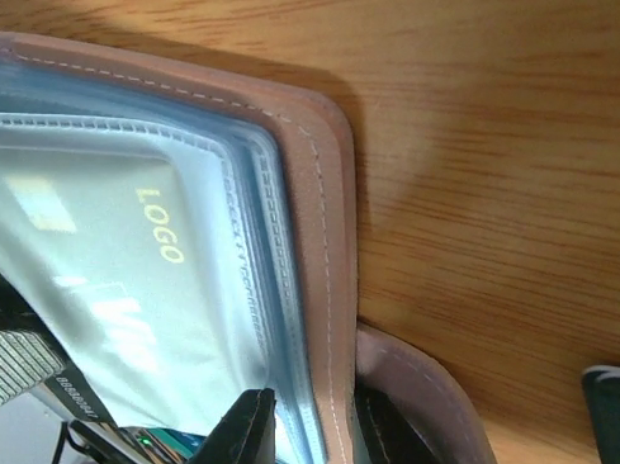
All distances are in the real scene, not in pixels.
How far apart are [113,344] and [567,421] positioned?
9.6 centimetres

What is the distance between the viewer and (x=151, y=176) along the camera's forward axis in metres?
0.074

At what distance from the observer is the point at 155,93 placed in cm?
6.9

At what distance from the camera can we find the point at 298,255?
73 mm

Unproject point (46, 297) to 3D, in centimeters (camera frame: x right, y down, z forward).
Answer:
(-5.8, 1.4, 10.8)

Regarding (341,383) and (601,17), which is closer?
(601,17)

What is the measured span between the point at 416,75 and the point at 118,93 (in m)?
0.044

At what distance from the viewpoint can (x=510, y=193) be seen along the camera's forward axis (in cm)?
4.9

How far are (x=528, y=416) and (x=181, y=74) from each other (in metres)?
0.068

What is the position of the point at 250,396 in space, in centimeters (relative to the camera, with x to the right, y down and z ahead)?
(-1.0, 2.9, 8.7)

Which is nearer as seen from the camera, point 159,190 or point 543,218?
point 543,218

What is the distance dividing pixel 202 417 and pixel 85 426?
479 mm

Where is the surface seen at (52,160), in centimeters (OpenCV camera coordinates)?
(-4.3, -1.2, 8.3)

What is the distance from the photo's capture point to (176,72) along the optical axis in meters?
0.064

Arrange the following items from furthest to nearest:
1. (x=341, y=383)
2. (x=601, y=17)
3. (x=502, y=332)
1. (x=341, y=383)
2. (x=502, y=332)
3. (x=601, y=17)

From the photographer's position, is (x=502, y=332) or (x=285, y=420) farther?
(x=285, y=420)

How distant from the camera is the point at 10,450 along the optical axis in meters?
0.727

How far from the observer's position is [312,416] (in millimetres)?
98

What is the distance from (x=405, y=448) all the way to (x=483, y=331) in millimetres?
19

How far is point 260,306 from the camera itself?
8.1 cm

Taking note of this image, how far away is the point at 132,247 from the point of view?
0.088m

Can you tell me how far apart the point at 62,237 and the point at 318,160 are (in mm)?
60

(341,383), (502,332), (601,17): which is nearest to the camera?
(601,17)
